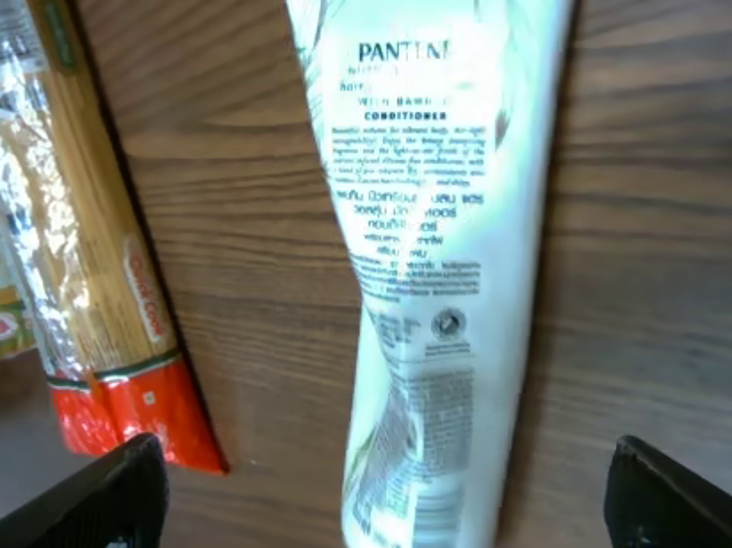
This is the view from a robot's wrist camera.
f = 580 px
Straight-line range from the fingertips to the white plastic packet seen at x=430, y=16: 94 mm.
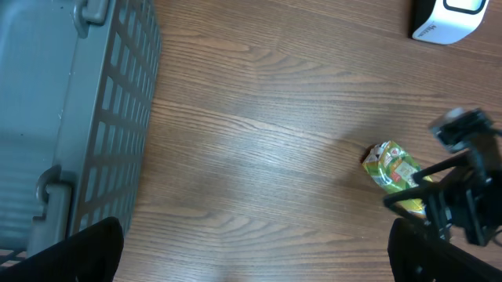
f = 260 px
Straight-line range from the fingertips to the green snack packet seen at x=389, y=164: 379 mm.
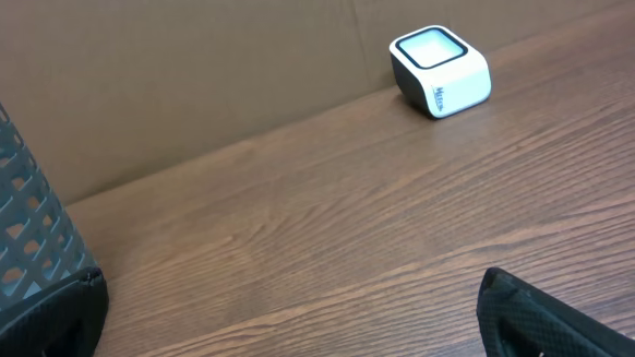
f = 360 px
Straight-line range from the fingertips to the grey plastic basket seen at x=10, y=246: 264 mm.
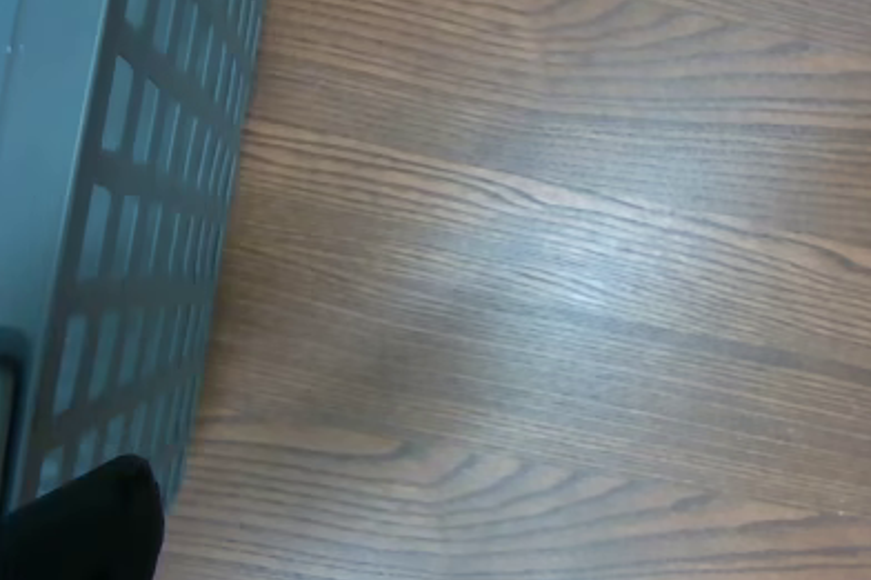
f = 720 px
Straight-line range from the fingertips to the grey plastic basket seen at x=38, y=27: 163 mm.
